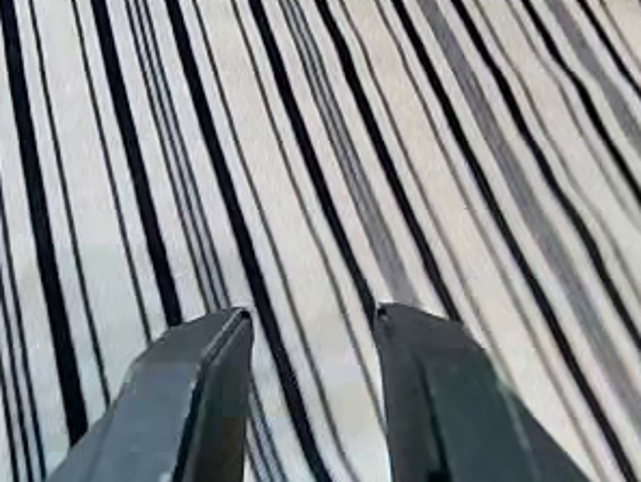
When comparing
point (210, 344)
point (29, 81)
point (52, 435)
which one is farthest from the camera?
point (29, 81)

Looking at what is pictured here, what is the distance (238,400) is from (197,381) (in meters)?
0.015

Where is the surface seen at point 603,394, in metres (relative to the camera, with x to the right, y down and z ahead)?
(0.068, 0.037, 0.156)

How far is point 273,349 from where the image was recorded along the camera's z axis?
0.148 m

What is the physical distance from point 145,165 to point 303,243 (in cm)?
4.4

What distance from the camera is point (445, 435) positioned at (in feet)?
0.211

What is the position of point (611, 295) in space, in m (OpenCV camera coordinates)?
(0.074, 0.014, 0.166)

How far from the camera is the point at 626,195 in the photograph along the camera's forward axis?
0.181 meters

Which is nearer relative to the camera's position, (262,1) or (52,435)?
(52,435)

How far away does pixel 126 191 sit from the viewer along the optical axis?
160 mm

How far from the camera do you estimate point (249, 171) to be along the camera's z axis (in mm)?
168

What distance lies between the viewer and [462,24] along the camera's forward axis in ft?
0.660

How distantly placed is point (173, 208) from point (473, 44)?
103 mm

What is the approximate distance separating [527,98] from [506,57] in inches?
0.60

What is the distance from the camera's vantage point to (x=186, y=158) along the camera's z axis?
0.167 meters

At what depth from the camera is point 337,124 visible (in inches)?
7.04

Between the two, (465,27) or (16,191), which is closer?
(16,191)

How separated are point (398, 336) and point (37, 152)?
11.6 centimetres

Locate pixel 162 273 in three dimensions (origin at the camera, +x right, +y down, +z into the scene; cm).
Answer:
(-3.7, 0.8, 15.2)

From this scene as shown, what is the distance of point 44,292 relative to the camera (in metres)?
0.145

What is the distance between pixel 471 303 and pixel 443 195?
3.1cm

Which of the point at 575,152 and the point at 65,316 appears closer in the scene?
the point at 65,316

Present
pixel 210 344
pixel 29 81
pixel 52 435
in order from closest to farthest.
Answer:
pixel 210 344
pixel 52 435
pixel 29 81
